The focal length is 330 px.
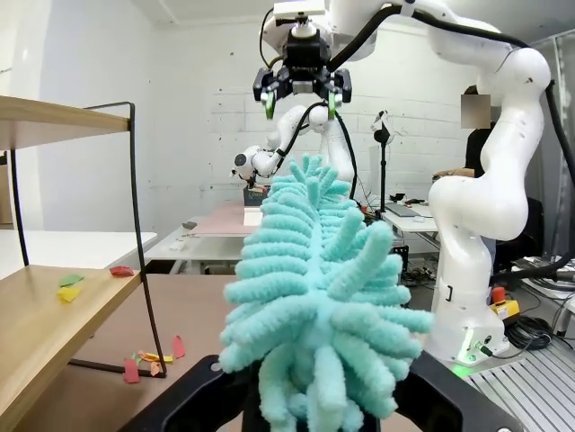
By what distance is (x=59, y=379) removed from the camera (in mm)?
350

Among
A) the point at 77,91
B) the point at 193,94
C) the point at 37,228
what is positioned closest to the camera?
the point at 37,228

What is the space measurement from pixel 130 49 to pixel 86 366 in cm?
292.3

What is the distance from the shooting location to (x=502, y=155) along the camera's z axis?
514 mm

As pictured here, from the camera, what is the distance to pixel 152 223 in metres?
3.293

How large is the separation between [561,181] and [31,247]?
380.8cm

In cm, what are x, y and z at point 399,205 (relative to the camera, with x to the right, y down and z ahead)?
(84.4, -11.5, 236.2)

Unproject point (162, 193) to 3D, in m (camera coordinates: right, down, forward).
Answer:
(-1.336, -0.296, 3.288)

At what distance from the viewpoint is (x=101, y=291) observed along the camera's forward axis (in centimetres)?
30.3

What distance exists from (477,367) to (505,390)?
8.8 cm

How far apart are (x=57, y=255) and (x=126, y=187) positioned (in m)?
1.779

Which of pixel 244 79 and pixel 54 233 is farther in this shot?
pixel 244 79

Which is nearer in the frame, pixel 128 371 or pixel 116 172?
pixel 128 371

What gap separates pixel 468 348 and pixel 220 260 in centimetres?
150.7

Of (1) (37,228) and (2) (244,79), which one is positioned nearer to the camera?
(1) (37,228)

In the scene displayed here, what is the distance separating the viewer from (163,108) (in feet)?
10.275

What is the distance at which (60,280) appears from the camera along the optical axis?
315 millimetres

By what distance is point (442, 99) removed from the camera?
10.829ft

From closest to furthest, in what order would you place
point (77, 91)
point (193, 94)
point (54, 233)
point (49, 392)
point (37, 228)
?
point (49, 392)
point (54, 233)
point (37, 228)
point (77, 91)
point (193, 94)

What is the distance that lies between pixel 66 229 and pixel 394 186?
3126mm

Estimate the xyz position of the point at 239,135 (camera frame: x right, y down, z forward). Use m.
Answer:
(-0.498, -0.881, 3.260)

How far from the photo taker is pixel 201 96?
3.149 m

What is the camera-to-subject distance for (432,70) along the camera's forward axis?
10.608 feet
